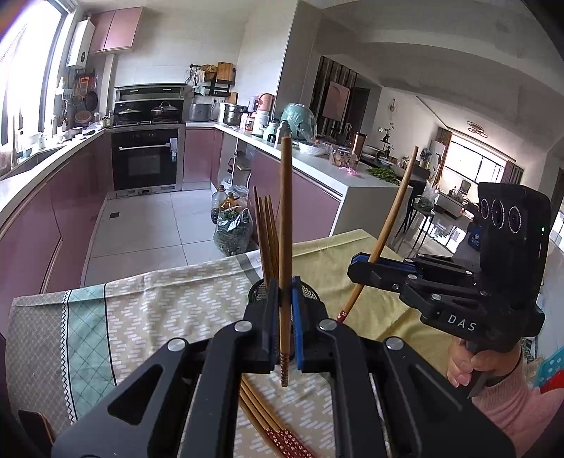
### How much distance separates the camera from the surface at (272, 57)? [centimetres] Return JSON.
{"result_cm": 155.0}

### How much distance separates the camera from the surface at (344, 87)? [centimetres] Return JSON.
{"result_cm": 317.7}

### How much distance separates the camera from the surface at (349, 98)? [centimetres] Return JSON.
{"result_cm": 347.4}

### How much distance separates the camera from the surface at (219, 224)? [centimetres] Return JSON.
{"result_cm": 144.3}

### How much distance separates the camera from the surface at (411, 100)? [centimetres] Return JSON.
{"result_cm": 409.3}

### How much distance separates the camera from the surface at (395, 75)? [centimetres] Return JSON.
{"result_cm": 283.1}

